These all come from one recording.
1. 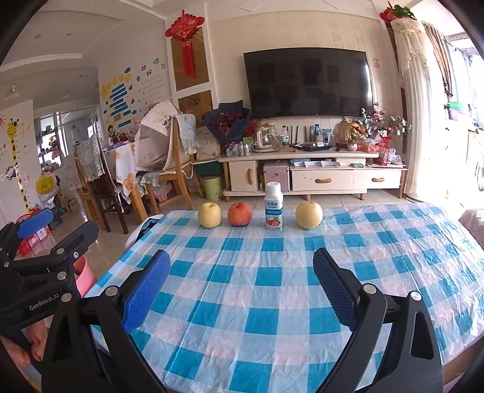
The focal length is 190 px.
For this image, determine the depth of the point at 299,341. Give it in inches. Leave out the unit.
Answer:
8.9
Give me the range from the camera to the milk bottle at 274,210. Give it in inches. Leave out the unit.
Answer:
20.2
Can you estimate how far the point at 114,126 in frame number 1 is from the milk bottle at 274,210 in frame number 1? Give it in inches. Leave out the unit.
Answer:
111.0
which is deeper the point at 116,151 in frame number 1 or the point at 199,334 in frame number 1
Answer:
point at 116,151 in frame number 1
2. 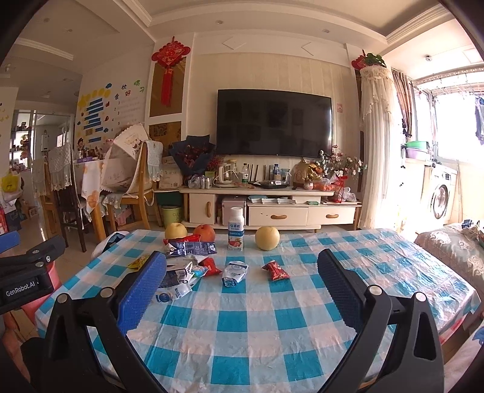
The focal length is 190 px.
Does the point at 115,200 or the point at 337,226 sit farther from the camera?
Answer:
point at 337,226
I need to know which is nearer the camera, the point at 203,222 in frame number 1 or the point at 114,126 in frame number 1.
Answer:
point at 203,222 in frame number 1
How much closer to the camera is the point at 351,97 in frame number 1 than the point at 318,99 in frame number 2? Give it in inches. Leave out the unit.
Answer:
13.2
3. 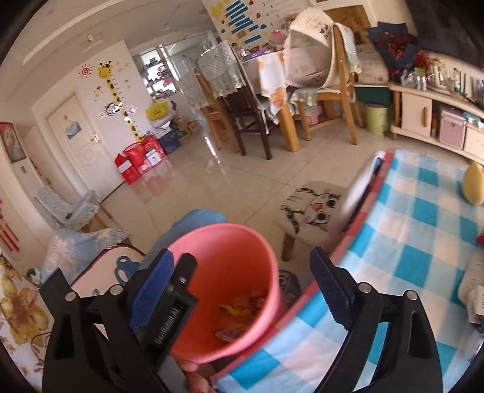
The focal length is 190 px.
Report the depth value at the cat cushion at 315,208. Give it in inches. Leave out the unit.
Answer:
22.1
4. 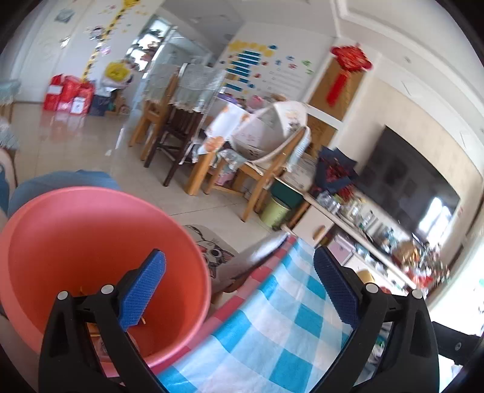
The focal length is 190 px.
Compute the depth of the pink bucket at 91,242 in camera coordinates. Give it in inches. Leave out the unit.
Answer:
7.4
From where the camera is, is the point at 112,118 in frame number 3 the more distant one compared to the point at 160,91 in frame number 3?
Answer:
No
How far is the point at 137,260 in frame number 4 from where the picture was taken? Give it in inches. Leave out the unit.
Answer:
8.9
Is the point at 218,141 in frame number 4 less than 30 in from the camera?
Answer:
No
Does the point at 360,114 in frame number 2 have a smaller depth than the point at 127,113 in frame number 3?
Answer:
Yes
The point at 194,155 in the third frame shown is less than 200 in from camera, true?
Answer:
Yes
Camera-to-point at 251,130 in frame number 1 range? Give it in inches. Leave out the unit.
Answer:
66.2
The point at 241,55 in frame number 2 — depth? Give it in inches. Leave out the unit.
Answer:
64.0
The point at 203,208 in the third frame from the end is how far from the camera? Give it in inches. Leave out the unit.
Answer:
66.7
